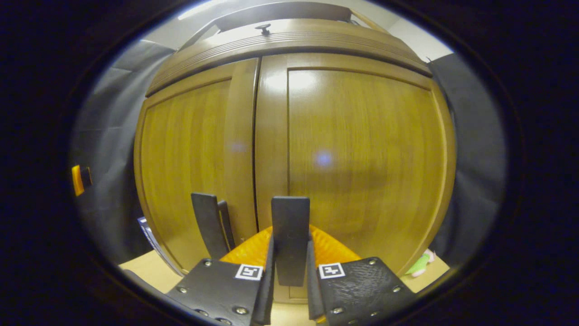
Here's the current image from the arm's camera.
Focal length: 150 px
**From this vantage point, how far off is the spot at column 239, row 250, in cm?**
It's about 8.8 centimetres away.

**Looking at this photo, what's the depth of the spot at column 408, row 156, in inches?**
That's 5.0 inches.

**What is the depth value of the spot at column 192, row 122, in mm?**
Approximately 147 millimetres.

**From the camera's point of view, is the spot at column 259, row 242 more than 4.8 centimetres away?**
yes

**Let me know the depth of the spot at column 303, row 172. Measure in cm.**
Maybe 14.0 centimetres.

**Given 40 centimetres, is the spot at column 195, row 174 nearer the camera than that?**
yes

